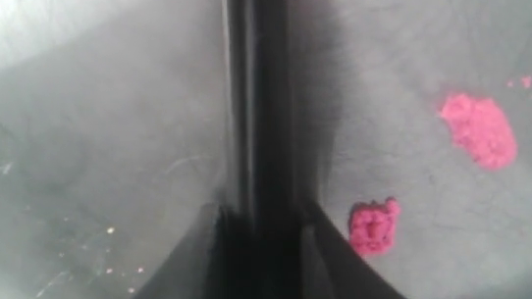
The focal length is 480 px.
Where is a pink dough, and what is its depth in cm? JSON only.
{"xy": [479, 126], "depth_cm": 11.5}
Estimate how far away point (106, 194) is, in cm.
12.6
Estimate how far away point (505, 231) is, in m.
0.120
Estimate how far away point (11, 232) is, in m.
0.131
